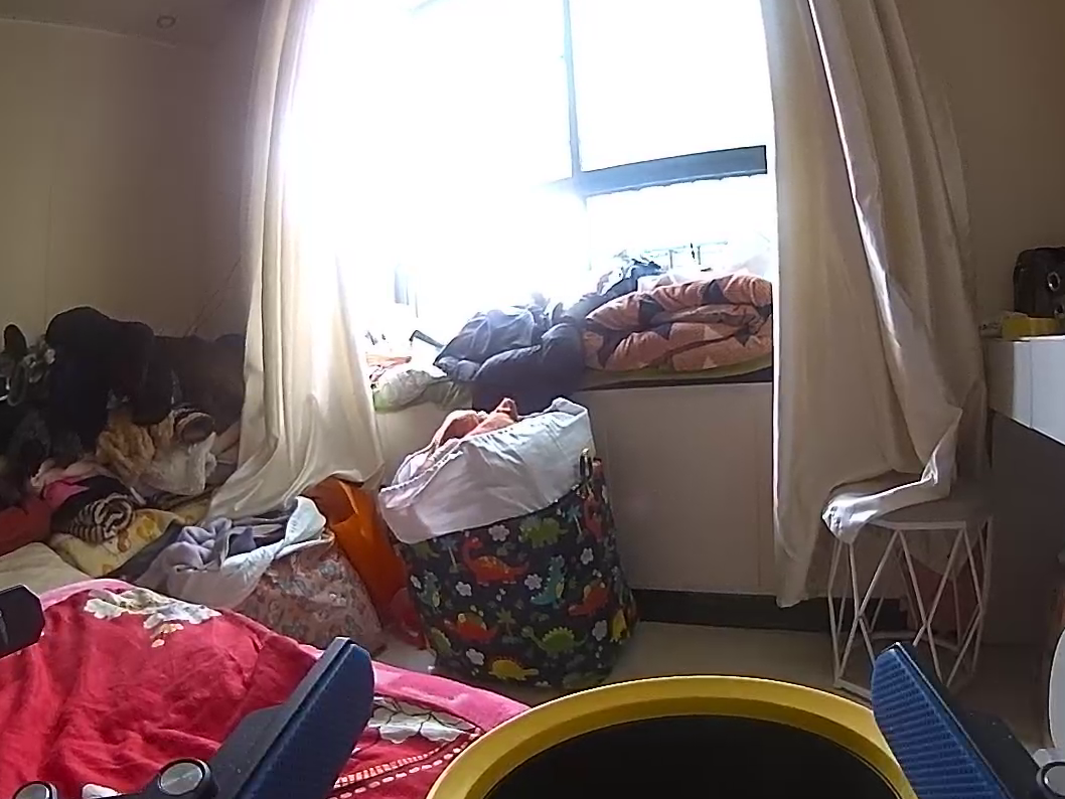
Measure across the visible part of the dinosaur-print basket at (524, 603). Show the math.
Physical span ≈ 49.6 cm
Edge pixels: (422, 623), (620, 561)
Apparent span = √((620 - 422)² + (623 - 561)²) = 207 px
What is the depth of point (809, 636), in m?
1.473
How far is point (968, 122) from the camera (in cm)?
108.5
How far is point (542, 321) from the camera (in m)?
1.662
